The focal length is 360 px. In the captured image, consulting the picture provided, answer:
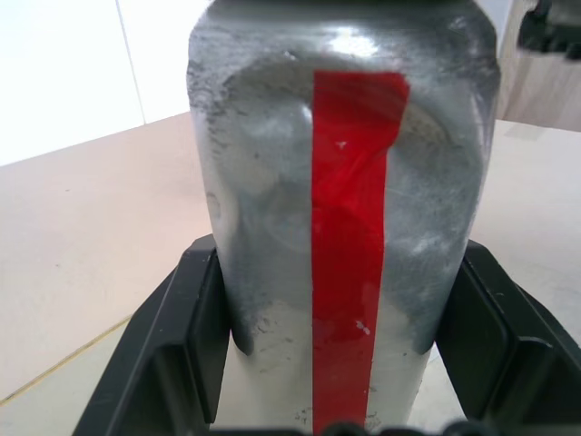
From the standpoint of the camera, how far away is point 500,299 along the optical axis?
0.208 ft

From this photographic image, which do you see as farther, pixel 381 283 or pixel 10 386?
pixel 10 386

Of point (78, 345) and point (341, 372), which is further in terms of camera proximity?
point (78, 345)

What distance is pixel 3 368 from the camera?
22.3 centimetres

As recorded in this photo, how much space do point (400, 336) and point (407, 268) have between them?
0.66 inches

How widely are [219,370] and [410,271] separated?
44 mm

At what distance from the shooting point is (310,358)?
70 millimetres

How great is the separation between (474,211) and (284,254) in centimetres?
3.3

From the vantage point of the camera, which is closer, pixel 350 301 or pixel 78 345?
pixel 350 301

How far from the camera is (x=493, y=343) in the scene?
6.2 cm

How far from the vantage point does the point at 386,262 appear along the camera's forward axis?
60 millimetres

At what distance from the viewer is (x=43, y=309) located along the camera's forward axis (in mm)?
263

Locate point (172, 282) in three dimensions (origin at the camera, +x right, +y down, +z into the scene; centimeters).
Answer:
(-2.3, 1.2, 6.9)

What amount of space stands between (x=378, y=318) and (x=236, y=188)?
3.5 centimetres

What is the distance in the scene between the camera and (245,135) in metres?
0.057

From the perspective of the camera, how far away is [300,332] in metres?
0.067

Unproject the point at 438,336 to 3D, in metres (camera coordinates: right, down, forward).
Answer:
(0.034, 0.027, 0.081)

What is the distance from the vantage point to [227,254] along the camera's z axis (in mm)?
67

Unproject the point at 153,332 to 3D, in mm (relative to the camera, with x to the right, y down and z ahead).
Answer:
(-23, 19, 60)
